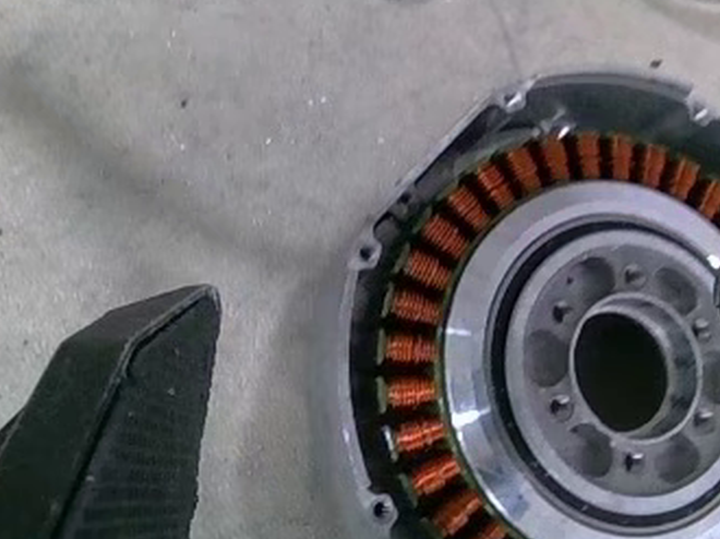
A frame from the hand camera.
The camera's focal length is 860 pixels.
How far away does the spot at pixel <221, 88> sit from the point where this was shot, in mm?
It's 136 millimeters away.

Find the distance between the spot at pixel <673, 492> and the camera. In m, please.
0.123 meters from the camera.

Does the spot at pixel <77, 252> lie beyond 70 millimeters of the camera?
Yep

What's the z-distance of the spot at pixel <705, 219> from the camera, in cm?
Its depth is about 13.5 centimeters.

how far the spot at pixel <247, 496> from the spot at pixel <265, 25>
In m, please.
approx 0.074 meters

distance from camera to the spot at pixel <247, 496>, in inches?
The depth is 4.9 inches.

